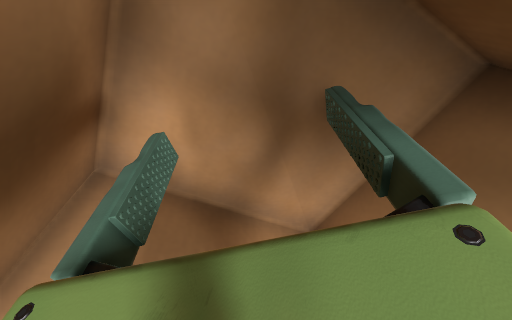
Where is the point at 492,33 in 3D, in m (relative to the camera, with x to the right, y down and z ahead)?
(0.137, -0.073, 0.127)

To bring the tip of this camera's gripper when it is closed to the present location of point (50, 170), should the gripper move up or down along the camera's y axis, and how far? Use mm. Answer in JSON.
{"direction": "down", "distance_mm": 29}

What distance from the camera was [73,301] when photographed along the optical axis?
49 mm

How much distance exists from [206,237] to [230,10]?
0.645 ft

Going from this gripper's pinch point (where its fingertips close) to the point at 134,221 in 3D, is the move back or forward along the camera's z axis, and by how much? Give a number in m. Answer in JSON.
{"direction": "back", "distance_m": 0.046}

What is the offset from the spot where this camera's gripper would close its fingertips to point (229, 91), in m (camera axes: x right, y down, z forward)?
(-0.015, -0.034, 0.035)

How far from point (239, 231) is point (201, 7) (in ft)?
0.684

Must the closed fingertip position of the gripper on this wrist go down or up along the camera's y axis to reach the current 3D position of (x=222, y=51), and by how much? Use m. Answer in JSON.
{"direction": "up", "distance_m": 0.057}

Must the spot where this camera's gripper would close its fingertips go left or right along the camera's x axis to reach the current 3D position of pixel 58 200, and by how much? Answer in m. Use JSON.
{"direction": "left", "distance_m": 0.145}

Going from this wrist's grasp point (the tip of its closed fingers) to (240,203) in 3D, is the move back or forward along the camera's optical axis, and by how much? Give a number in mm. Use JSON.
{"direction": "forward", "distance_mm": 117}

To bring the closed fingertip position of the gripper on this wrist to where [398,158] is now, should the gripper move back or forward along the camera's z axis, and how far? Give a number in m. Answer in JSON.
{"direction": "back", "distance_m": 0.070}

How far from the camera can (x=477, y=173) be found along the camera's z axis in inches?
6.13

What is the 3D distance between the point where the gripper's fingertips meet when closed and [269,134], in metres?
0.065

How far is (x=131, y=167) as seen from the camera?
4.52 inches

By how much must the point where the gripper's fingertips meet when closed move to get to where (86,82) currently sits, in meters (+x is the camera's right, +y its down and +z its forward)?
(-0.106, -0.029, 0.001)

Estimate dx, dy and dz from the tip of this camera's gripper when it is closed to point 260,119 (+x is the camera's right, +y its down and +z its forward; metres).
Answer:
(0.011, -0.014, 0.052)

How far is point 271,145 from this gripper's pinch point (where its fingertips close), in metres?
0.073

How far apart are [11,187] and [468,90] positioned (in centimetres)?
31.6

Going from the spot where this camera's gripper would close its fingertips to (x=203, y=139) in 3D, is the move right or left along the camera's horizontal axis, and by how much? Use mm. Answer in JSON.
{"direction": "left", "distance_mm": 43}

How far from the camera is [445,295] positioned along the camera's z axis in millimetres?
34
